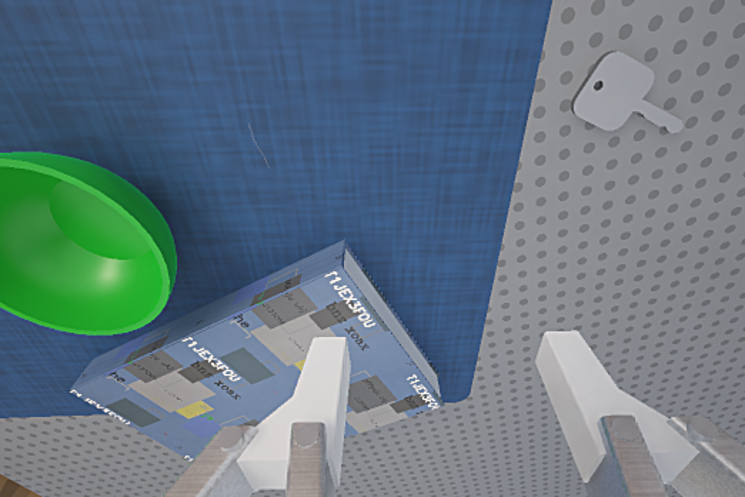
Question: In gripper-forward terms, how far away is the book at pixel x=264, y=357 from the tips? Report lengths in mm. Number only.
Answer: 76

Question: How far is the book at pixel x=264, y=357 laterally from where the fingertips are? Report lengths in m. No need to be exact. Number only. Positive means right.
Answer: -0.09

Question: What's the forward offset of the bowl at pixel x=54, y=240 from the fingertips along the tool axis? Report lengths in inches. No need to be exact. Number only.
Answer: 4

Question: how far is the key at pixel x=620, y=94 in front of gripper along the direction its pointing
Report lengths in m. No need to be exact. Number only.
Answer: 0.11

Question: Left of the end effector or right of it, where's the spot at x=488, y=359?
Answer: right

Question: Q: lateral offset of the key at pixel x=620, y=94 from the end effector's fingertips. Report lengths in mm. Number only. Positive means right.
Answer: 88

